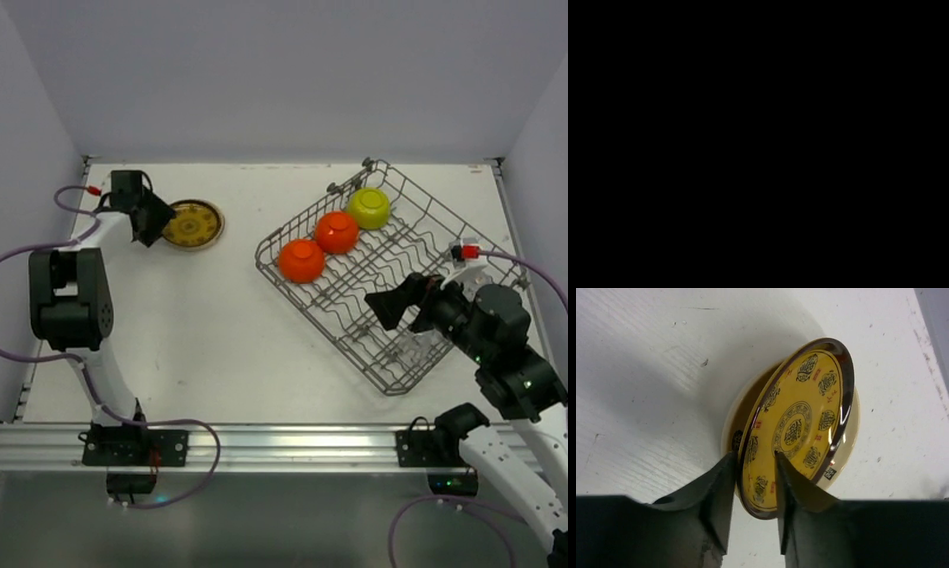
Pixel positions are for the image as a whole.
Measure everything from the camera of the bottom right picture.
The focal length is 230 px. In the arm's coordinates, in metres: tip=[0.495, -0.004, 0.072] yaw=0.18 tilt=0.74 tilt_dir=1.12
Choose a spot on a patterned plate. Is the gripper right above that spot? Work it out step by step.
Patterned plate: pixel (800, 422)
Spot straight below the gripper: (725, 443)
Error right in the picture ≈ 0.066 m
Error up in the picture ≈ 0.015 m
Picture right, in the arm's axes = (cos(yaw), sin(yaw)) = (cos(0.18), sin(0.18)) = (0.984, 0.179)
Picture up, in the arm's axes = (-sin(yaw), cos(yaw)) = (-0.179, 0.984)
Move = error right × picture right + error up × picture up = 0.066 × (0.984, 0.179) + 0.015 × (-0.179, 0.984) = (0.062, 0.027) m
New position = tip + move = (0.495, -0.004) + (0.062, 0.027) = (0.557, 0.023) m
Length of the move = √(0.062² + 0.027²) = 0.068 m
Lined up (within 0.02 m)? 0.068 ≥ 0.02, so no
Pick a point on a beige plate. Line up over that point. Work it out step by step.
Beige plate: pixel (854, 428)
Spot straight below the gripper: (725, 443)
Error right in the picture ≈ 0.134 m
Error up in the picture ≈ 0.002 m
Picture right, in the arm's axes = (cos(yaw), sin(yaw)) = (cos(0.18), sin(0.18)) = (0.984, 0.179)
Picture up, in the arm's axes = (-sin(yaw), cos(yaw)) = (-0.179, 0.984)
Move = error right × picture right + error up × picture up = 0.134 × (0.984, 0.179) + 0.002 × (-0.179, 0.984) = (0.131, 0.026) m
New position = tip + move = (0.495, -0.004) + (0.131, 0.026) = (0.626, 0.022) m
Length of the move = √(0.131² + 0.026²) = 0.134 m
Lined up before moving (within 0.02 m)? 0.134 ≥ 0.02, so no
